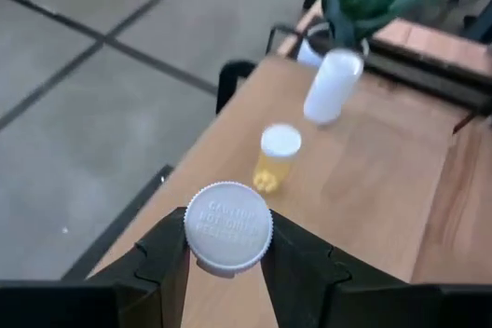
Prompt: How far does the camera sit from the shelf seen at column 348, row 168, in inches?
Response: It's about 10.3in away.

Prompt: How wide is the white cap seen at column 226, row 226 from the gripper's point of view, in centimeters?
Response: That'd be about 2.5cm.

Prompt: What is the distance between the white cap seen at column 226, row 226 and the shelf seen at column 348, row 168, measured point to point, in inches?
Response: Somewhere around 8.4in.

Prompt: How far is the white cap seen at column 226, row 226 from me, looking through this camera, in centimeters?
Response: 8.8cm from the camera.

